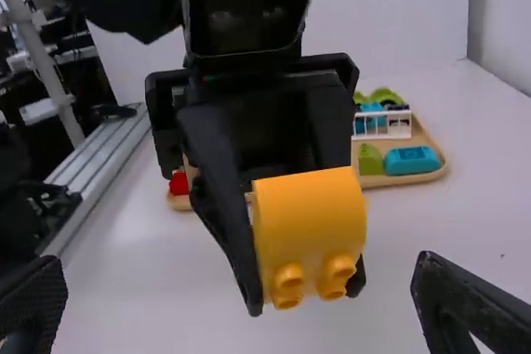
If the camera's view of one object were obstructed by the other after lining them up, which would be getting obstructed, the yellow block @ (309, 215) or the green block @ (370, 159)? the green block
After a horizontal flip of this frame, like a selfie preview, where would the green block @ (370, 159) appear: right or left? left
